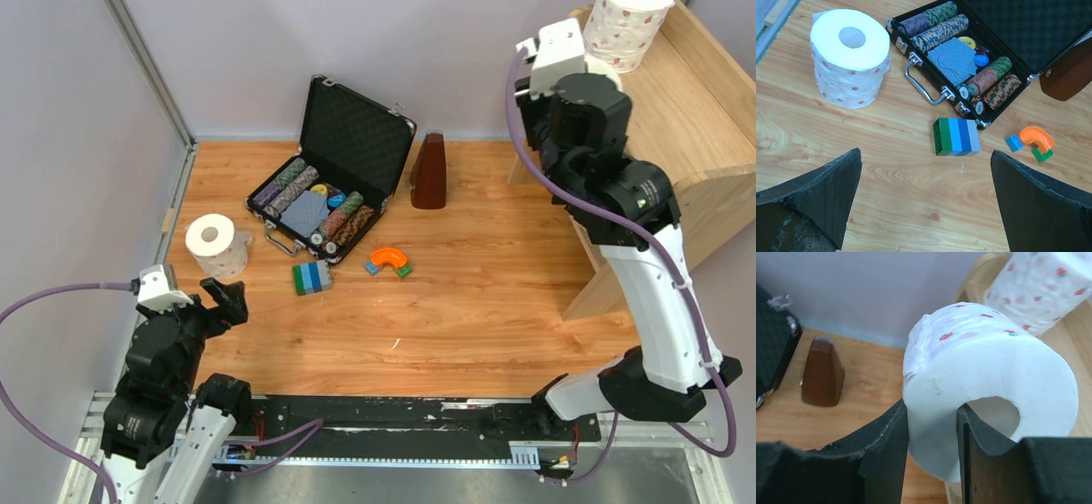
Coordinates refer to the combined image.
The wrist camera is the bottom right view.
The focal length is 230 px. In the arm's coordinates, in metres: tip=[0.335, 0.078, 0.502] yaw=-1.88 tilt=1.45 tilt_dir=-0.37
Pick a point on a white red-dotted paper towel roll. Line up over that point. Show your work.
White red-dotted paper towel roll: pixel (984, 357)
Going straight down, the gripper lands at: (933, 403)
Error right in the image ≈ 0.010 m
Error up in the image ≈ 0.007 m
Image right, in the arm's axes = (cos(yaw), sin(yaw)) = (cos(-1.88), sin(-1.88)) = (-0.304, -0.953)
Image up, in the arm's axes = (-sin(yaw), cos(yaw)) = (0.953, -0.304)
Move = error right × image right + error up × image up = 0.010 × (-0.304, -0.953) + 0.007 × (0.953, -0.304) = (0.004, -0.012) m
New position = tip + move = (0.335, 0.078) + (0.004, -0.012) = (0.339, 0.066) m
Distance to move = √(0.004² + (-0.012)²) = 0.013 m
Already lined up (within 0.02 m)? 0.013 < 0.02, so yes
